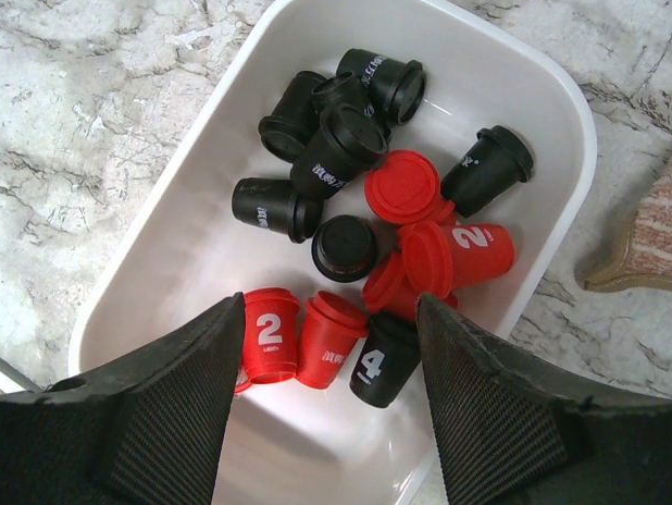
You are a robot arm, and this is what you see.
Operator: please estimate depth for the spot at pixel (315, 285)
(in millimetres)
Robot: 245
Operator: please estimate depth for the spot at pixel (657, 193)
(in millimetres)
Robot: 218
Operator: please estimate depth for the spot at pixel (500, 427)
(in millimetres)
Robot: 76
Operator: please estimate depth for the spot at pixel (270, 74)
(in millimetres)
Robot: 217
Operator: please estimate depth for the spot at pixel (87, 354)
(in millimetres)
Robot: 186
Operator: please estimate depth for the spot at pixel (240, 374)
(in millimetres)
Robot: 211
